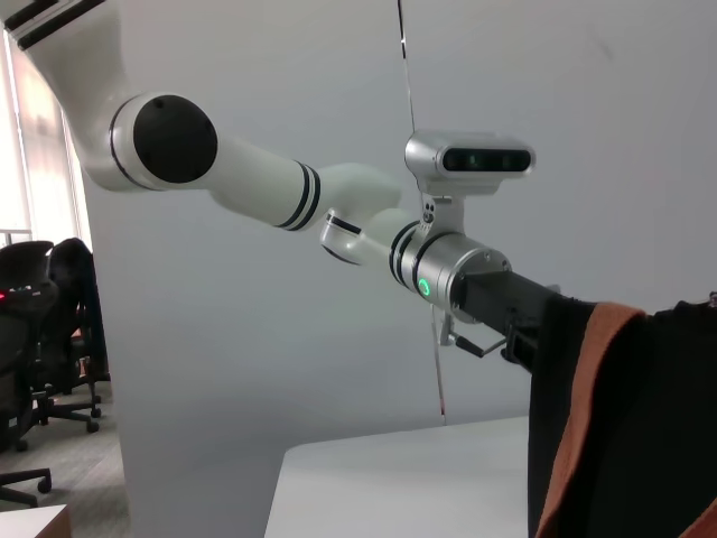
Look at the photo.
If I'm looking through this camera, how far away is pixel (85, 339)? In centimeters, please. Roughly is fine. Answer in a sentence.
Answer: The range from the camera to pixel (85, 339) is 345 centimeters.
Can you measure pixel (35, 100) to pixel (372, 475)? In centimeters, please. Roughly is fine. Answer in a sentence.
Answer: The distance separating pixel (35, 100) and pixel (372, 475) is roughly 460 centimeters.
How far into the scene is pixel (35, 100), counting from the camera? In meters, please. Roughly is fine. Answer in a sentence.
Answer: From where the picture was taken, pixel (35, 100) is about 4.54 meters away.
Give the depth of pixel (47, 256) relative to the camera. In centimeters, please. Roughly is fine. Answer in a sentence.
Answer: Along the camera's viewing axis, pixel (47, 256) is 292 centimeters out.
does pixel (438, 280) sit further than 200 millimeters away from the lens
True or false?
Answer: True
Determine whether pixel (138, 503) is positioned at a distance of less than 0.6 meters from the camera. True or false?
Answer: False
